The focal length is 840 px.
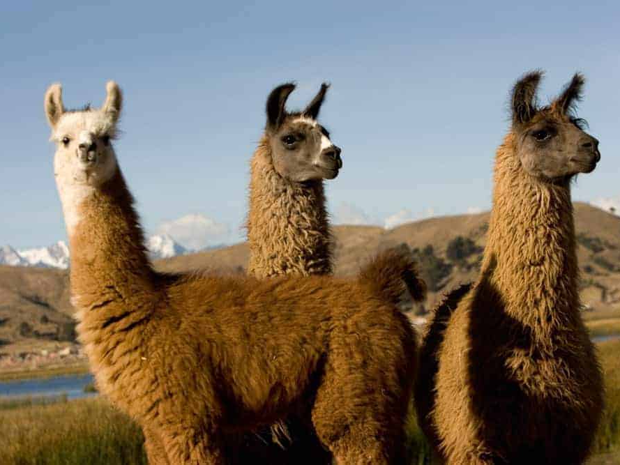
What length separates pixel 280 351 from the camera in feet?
15.3

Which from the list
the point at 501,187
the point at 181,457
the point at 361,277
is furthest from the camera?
the point at 501,187

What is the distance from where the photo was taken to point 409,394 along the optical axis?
16.2ft

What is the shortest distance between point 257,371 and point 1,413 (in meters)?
16.8

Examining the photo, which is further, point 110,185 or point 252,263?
point 252,263

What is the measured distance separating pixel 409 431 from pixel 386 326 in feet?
20.2

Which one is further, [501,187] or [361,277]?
[501,187]

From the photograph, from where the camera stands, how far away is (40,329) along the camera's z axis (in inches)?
2589

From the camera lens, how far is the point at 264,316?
15.6 feet

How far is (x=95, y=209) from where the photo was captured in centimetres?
478

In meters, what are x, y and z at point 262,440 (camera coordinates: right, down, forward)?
(-0.31, 1.38, 5.58)

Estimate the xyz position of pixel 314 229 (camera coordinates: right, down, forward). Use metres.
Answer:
(0.03, -0.02, 6.32)

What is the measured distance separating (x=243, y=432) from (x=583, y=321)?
2666mm

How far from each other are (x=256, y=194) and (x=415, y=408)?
2112 millimetres

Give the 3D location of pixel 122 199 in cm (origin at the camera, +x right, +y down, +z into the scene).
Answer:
(-109, -19, 490)

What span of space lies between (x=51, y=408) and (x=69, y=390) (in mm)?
16135

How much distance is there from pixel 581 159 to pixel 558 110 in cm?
57

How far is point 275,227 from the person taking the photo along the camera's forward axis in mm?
6322

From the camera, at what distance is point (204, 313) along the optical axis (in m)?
4.73

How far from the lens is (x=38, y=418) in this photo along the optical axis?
49.7 feet

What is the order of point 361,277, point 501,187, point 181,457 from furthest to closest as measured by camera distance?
point 501,187 → point 361,277 → point 181,457

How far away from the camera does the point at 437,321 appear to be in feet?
22.0

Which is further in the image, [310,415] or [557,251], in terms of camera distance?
[557,251]
